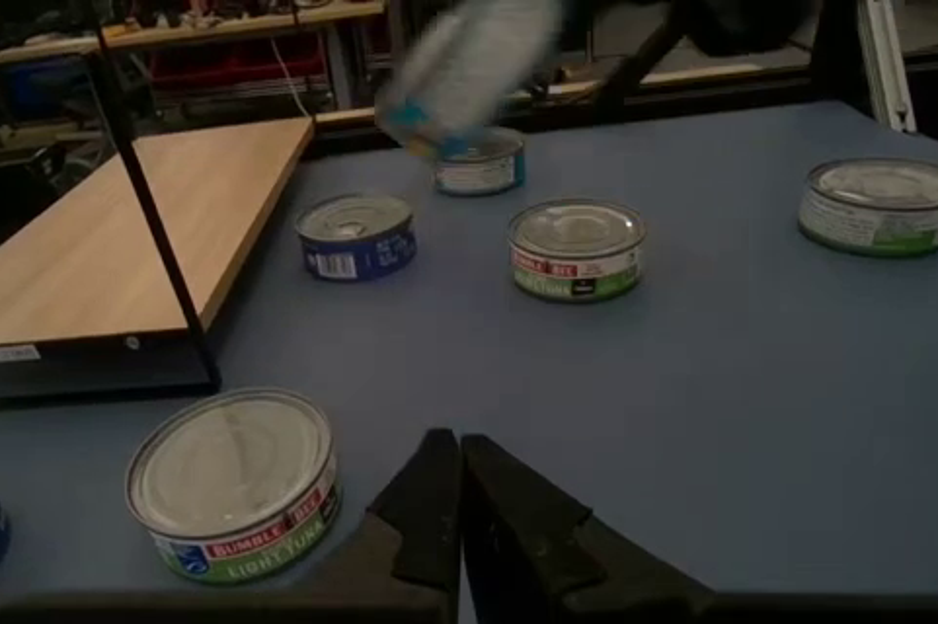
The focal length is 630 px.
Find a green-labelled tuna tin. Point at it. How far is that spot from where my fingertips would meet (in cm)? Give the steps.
Where the fingertips would meet: pixel (467, 468), depth ≈ 11.0 cm
Green-labelled tuna tin: pixel (234, 488), depth ≈ 24.8 cm
Forward = object depth - fingertip depth = 24.8 - 11.0 = 13.8 cm
Right of the fingertips ≈ -7.9 cm
Down from the fingertips ≈ 3.2 cm
Straight-line distance = √(forward² + right² + down²) = √(13.8² + (-7.9)² + 3.2²) = 16.2 cm
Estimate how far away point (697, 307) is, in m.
0.361
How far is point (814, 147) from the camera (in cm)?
52.2
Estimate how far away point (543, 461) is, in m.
0.282
